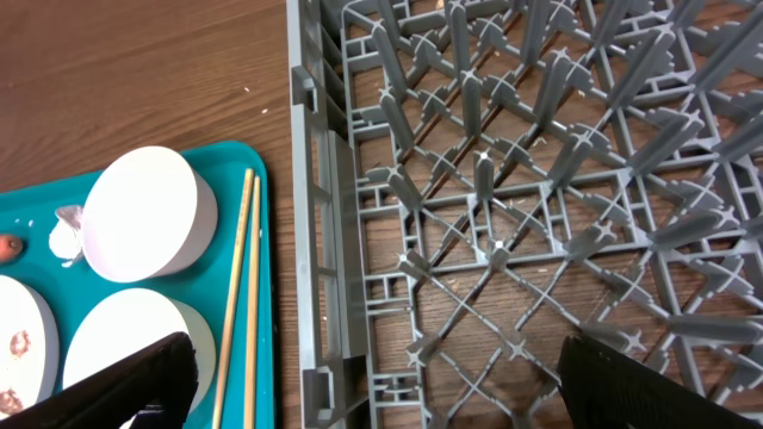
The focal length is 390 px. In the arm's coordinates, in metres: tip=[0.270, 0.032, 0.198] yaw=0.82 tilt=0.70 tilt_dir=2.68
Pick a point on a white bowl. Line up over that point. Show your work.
White bowl: pixel (149, 212)
Where the gripper would land: (442, 323)
Error right in the picture ≈ -0.270 m
Error up in the picture ≈ 0.097 m
Picture right, in the arm's axes = (cos(yaw), sin(yaw)) = (cos(0.82), sin(0.82)) = (0.682, 0.731)
Picture up, in the arm's axes = (-sin(yaw), cos(yaw)) = (-0.731, 0.682)
Move = error right · picture right + error up · picture up = -0.270 · (0.682, 0.731) + 0.097 · (-0.731, 0.682) = (-0.255, -0.131) m
Goal = tip + move = (0.270, 0.032) + (-0.255, -0.131) = (0.015, -0.099) m
Distance to move = √((-0.255)² + (-0.131)²) = 0.287 m
Lined up before moving (within 0.02 m)? 0.287 ≥ 0.02, so no
